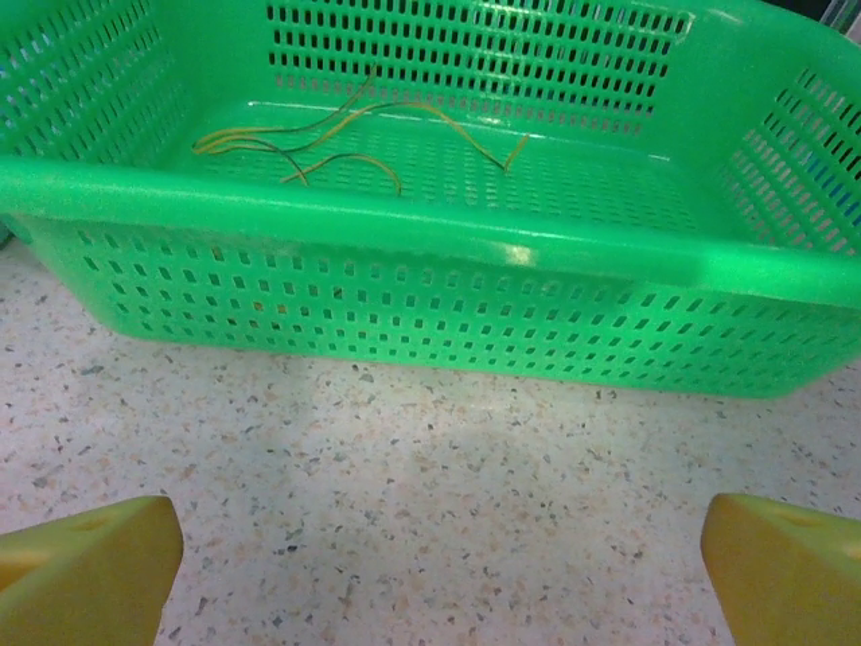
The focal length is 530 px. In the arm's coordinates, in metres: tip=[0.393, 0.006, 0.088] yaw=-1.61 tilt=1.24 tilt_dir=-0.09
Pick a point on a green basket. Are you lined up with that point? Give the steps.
Green basket: pixel (511, 257)
Going straight down, the gripper lands at: (402, 641)
Offset right in the image ≈ 0.014 m
Offset up in the image ≈ 0.055 m
Image right, in the arm's axes = (cos(yaw), sin(yaw)) = (cos(-1.61), sin(-1.61)) = (-0.039, -0.999)
Image up, in the arm's axes = (-sin(yaw), cos(yaw)) = (0.999, -0.039)
Move = offset right × image right + offset up × image up = 0.014 × (-0.039, -0.999) + 0.055 × (0.999, -0.039) = (0.054, -0.016) m
Target = tip + move = (0.393, 0.006) + (0.054, -0.016) = (0.447, -0.010) m
Distance to move = √(0.054² + (-0.016)²) = 0.056 m
Lined up (within 0.02 m)? 0.056 ≥ 0.02, so no
